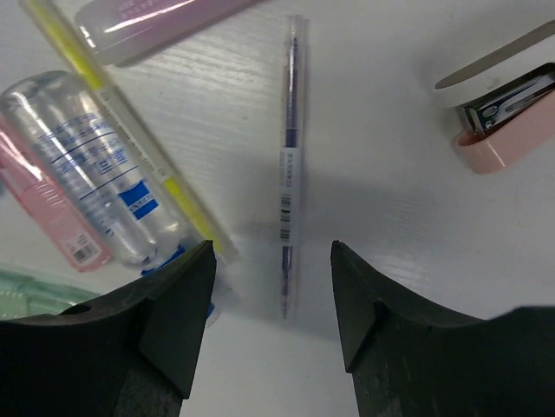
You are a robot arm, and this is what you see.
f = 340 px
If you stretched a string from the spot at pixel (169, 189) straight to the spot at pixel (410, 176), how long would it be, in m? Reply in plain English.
Just about 0.115 metres.
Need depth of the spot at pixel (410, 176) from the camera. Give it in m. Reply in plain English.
Roughly 0.162 metres.
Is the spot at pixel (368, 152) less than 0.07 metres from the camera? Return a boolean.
false
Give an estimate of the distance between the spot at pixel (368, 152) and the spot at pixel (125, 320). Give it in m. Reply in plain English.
My estimate is 0.125 metres.
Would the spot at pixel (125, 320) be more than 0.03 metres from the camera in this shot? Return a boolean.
true
